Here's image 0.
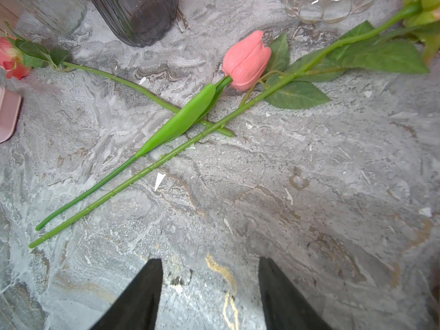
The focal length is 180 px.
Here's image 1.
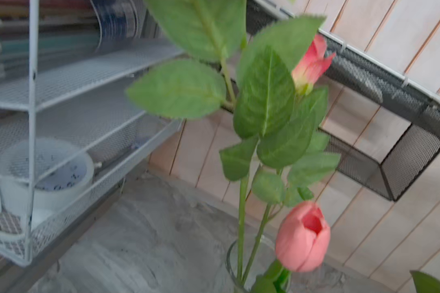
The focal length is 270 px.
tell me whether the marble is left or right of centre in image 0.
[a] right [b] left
a
